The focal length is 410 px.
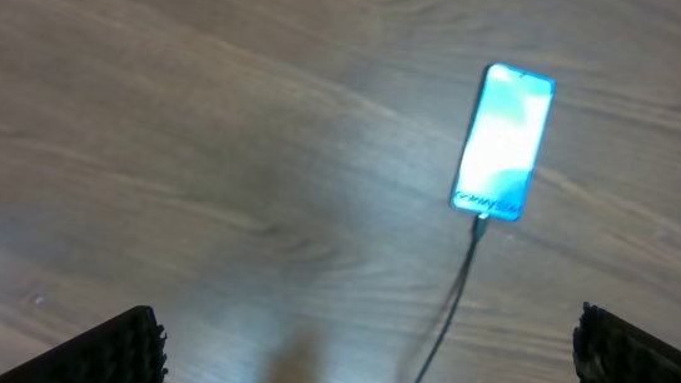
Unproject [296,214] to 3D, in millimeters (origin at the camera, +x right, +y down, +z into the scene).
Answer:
(-46, 24, 428)

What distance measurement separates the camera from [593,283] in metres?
0.435

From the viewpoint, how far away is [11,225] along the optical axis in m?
0.426

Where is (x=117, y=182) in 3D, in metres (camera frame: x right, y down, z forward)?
(-0.229, -0.010, 0.425)

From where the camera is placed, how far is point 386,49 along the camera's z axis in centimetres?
42.3

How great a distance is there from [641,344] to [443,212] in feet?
1.179

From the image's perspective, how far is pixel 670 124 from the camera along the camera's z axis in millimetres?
429

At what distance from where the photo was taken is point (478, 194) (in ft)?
1.386

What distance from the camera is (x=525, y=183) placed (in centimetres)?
42.2

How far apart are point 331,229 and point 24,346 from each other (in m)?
0.336

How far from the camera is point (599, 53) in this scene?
42.6cm

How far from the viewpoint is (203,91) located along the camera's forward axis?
423mm

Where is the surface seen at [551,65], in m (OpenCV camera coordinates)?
(0.228, -0.136, 0.426)

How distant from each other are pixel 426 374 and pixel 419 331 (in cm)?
4.9

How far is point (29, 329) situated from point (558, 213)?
1.867 feet

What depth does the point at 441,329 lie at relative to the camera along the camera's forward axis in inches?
17.09

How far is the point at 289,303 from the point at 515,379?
0.260 m

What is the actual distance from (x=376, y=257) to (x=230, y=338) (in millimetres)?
174
